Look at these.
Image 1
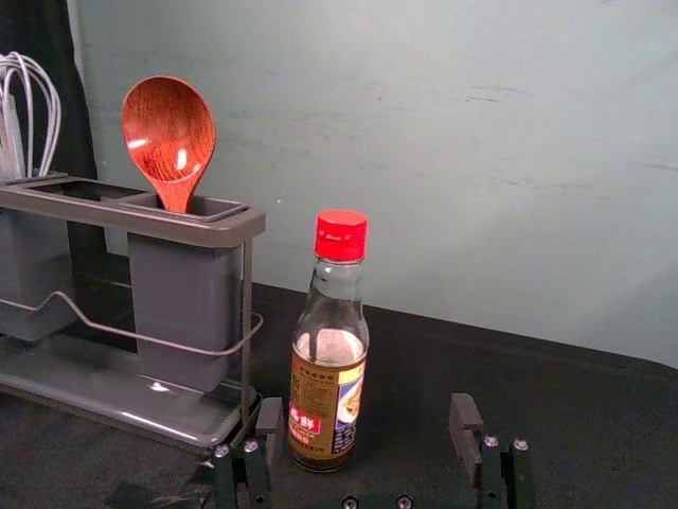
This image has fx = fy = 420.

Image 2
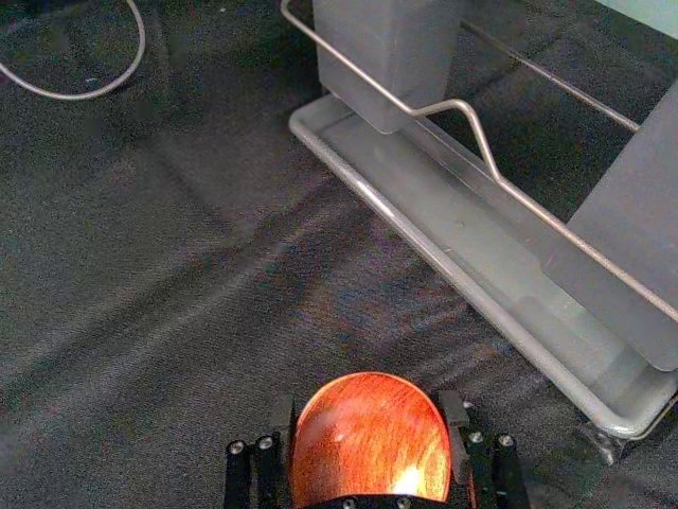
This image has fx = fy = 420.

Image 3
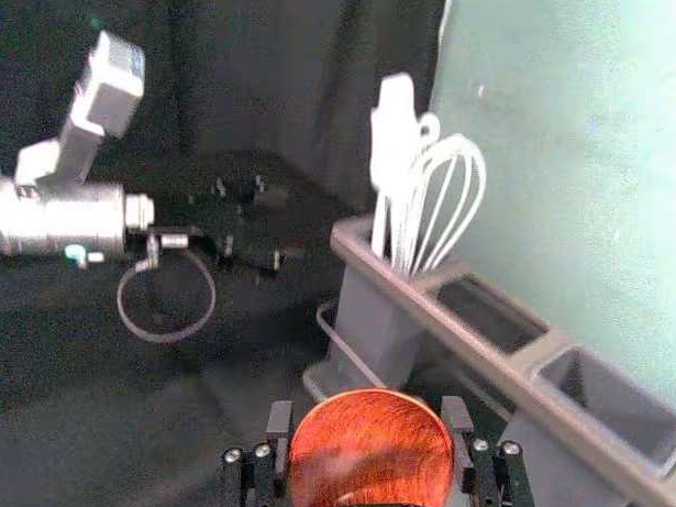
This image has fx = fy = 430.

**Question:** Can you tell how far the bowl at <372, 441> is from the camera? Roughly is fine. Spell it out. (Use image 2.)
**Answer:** seventeen centimetres

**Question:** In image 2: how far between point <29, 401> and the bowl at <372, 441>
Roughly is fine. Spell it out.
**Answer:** sixteen centimetres

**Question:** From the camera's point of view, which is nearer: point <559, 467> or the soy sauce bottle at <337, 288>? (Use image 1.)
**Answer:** the soy sauce bottle at <337, 288>

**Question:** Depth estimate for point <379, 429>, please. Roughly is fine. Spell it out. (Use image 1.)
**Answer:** thirty-three centimetres

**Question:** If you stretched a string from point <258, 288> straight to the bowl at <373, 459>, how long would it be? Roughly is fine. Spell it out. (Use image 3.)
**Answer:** thirty-six centimetres

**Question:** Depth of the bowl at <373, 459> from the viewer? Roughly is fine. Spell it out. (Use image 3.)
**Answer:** sixteen centimetres

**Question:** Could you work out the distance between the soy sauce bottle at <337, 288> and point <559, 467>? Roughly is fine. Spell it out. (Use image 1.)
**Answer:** twenty-three centimetres

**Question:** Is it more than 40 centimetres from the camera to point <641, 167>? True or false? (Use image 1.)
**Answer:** true

